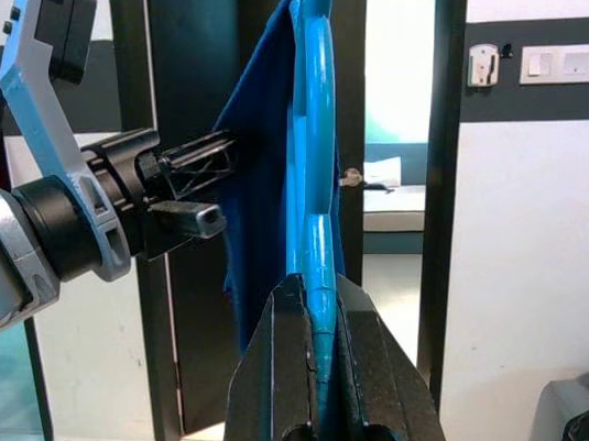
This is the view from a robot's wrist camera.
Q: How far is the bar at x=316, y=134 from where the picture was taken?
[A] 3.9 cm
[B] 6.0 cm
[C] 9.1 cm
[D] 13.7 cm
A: C
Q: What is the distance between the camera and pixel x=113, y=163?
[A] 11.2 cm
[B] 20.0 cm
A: B
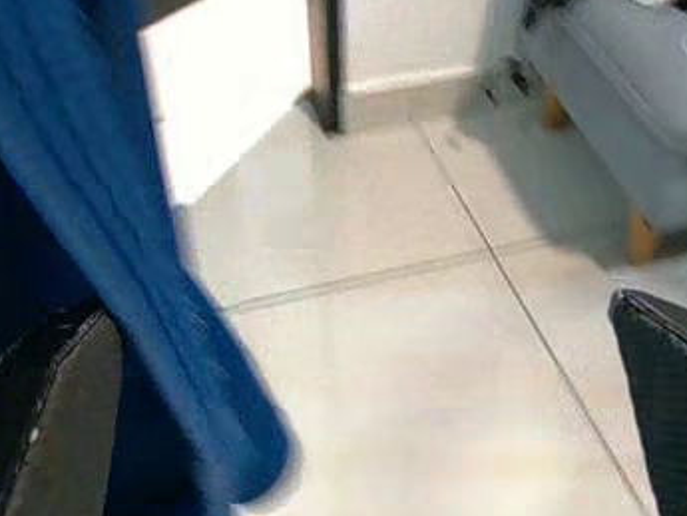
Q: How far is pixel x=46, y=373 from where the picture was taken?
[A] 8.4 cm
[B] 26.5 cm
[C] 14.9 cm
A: A
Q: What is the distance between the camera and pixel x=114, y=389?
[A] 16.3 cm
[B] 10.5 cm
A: B
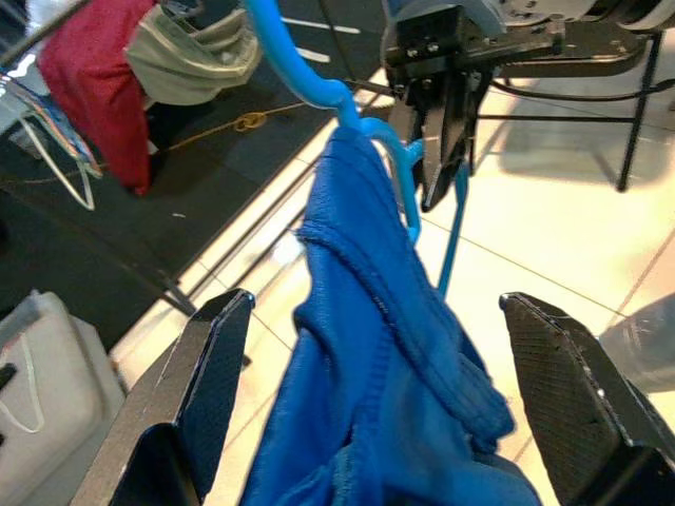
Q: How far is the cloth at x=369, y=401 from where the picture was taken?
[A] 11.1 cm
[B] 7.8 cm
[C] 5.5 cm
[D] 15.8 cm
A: A
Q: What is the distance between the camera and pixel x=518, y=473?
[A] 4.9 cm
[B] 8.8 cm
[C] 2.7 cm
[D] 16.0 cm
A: D
